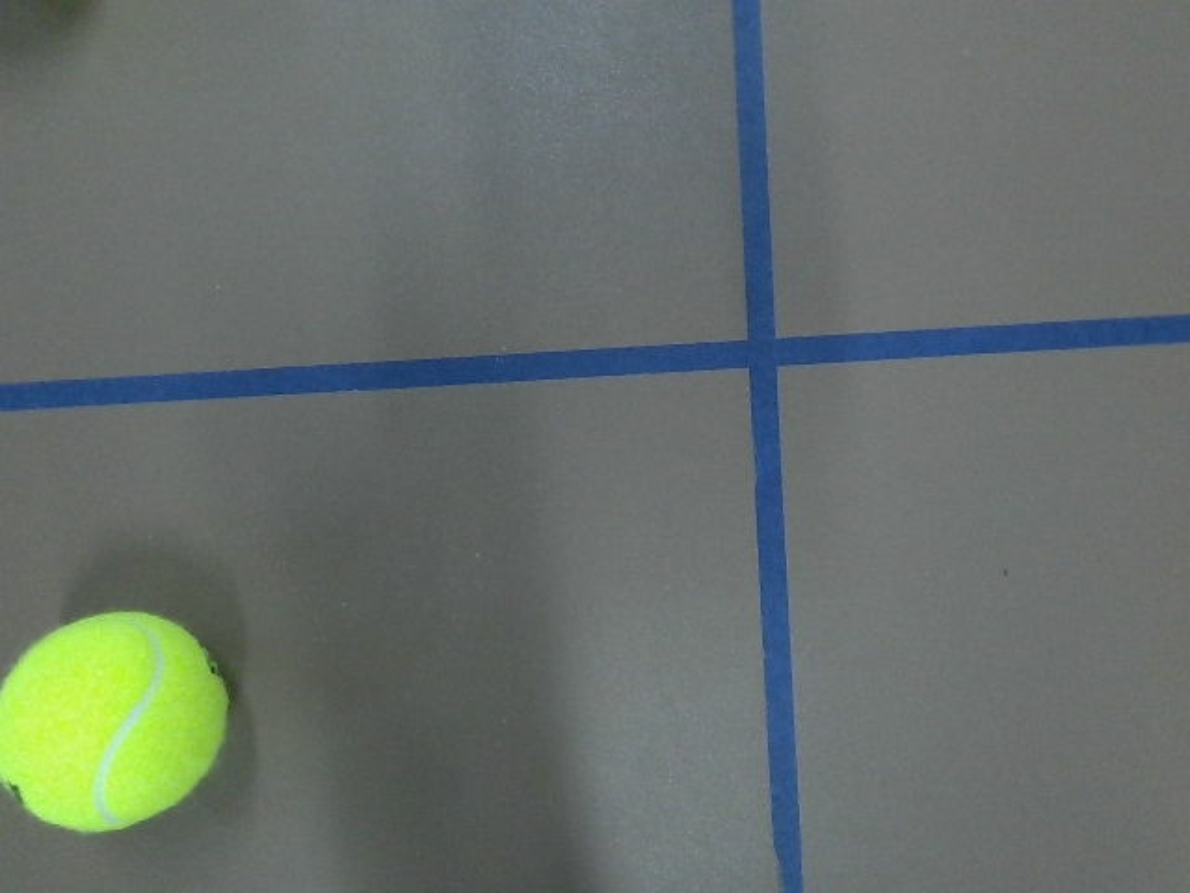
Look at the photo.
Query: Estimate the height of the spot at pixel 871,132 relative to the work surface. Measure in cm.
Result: Approximately 0.0 cm.
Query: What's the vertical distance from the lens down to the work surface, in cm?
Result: Approximately 31.5 cm.
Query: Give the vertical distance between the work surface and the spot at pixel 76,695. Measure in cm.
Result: Approximately 6.1 cm.
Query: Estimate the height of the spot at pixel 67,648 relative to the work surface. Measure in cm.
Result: Approximately 5.1 cm.
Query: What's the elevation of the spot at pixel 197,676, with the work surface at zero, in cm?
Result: Approximately 4.0 cm.
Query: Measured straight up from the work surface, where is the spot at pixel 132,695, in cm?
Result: Approximately 5.8 cm.
